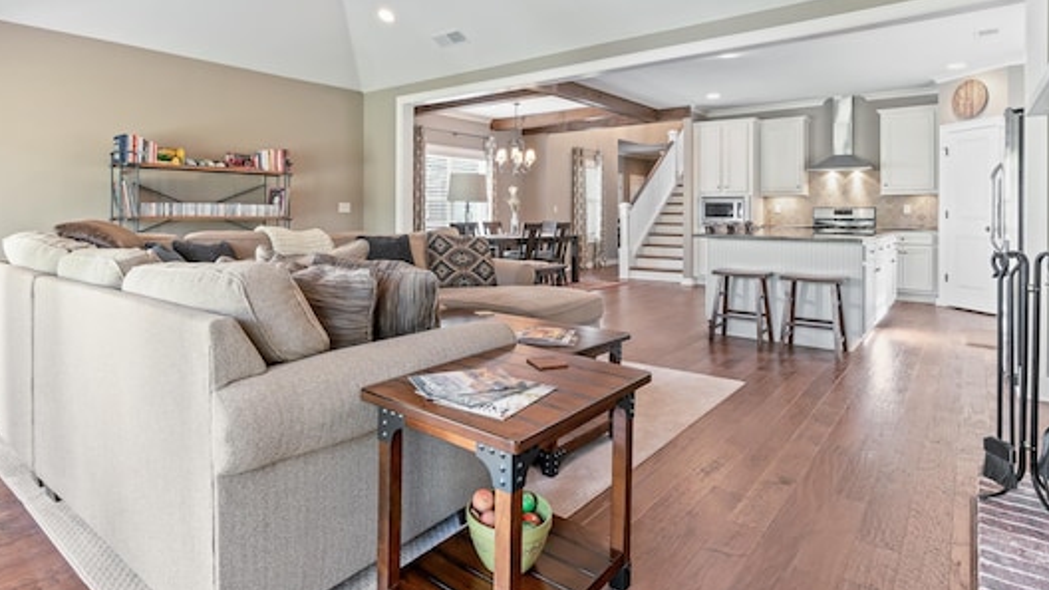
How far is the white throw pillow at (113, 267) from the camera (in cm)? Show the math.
Edge pixels: (59, 259), (158, 261)
True size ≈ 35.2 cm
Apparent size = √((158 - 59)² + (261 - 259)²) = 99 px
Focal length ≈ 590 px
Distance = focal length × true size / apparent size = 590 × 35.2 / 99 = 209.8 cm
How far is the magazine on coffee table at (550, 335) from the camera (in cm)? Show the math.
Edge pixels: (516, 336), (577, 337)
True size ≈ 28.8 cm
Apparent size = √((577 - 516)² + (337 - 336)²) = 61 px
Distance = focal length × true size / apparent size = 590 × 28.8 / 61 = 278.6 cm
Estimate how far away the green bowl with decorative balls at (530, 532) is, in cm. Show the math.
Edge pixels: (465, 523), (552, 523)
True size ≈ 22.6 cm
Apparent size = 552 - 465 = 87 px
Distance = focal length × true size / apparent size = 590 × 22.6 / 87 = 153.3 cm
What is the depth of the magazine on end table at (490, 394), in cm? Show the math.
Edge pixels: (408, 377), (553, 390)
True size ≈ 37.5 cm
Apparent size = √((553 - 408)² + (390 - 377)²) = 146 px
Distance = focal length × true size / apparent size = 590 × 37.5 / 146 = 151.5 cm
